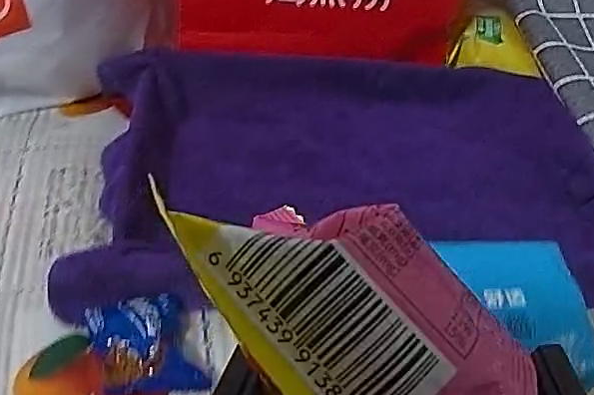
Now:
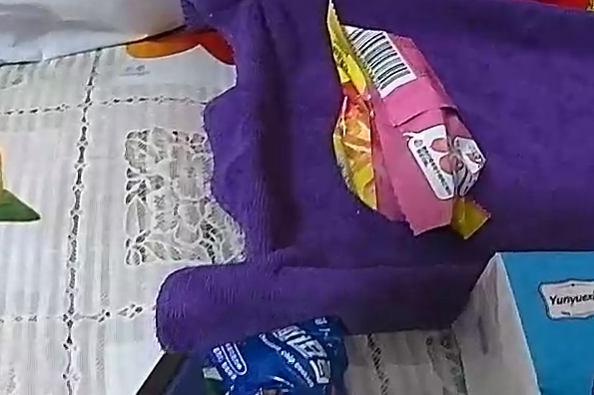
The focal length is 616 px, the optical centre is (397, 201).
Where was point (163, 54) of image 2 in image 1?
[85, 113]
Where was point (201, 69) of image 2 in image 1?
[110, 124]
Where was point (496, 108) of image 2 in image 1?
[344, 147]
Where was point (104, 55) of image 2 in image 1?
[42, 114]
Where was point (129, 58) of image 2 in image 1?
[60, 116]
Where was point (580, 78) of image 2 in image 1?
[429, 123]
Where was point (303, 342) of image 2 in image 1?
[146, 308]
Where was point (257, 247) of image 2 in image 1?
[116, 239]
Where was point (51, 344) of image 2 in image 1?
out of view
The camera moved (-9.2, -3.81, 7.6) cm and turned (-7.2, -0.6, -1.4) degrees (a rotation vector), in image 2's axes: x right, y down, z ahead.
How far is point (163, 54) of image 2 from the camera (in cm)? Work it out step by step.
In image 1: (85, 113)
Lens distortion: too large to triangulate
Estimated depth ~ 32.7 cm
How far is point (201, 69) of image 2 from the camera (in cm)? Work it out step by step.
In image 1: (110, 124)
Lens distortion: too large to triangulate
Estimated depth ~ 32.6 cm
